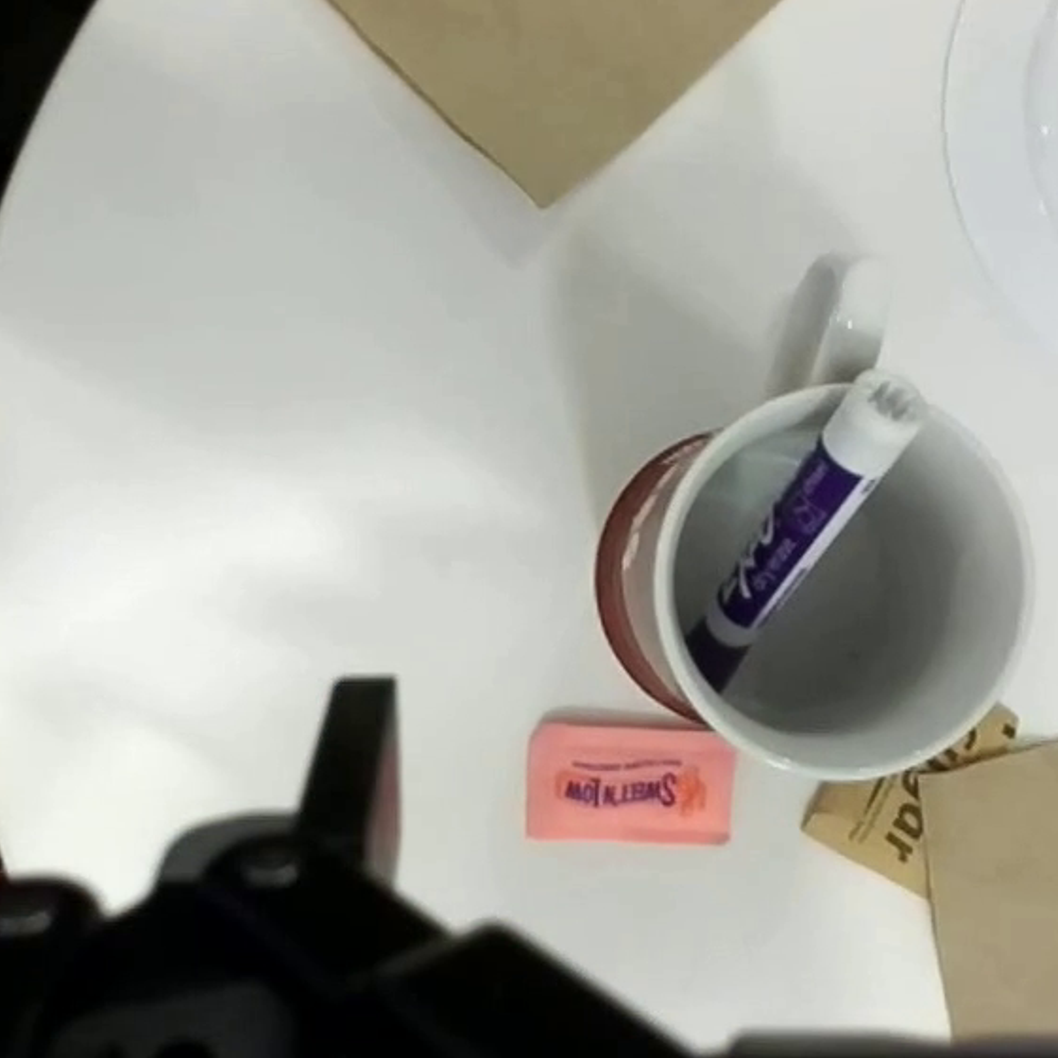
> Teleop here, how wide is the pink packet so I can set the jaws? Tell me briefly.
About 3.7 cm across.
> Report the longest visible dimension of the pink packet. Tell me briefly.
It's 6.4 cm long.
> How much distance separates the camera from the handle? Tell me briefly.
That's 33.5 cm.
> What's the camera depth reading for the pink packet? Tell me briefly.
The depth is 41.6 cm.
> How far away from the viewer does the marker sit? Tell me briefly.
The marker sits about 33.7 cm away.
